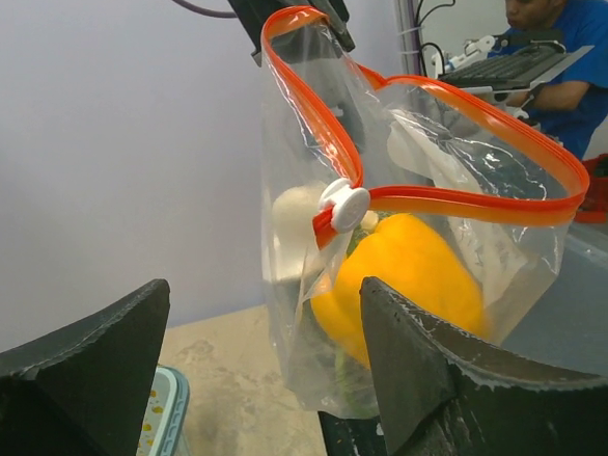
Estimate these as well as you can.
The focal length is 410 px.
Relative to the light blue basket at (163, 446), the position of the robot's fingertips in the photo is higher.
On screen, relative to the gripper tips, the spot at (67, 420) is lower.
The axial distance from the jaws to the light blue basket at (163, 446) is 0.2 inches.
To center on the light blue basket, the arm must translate left.
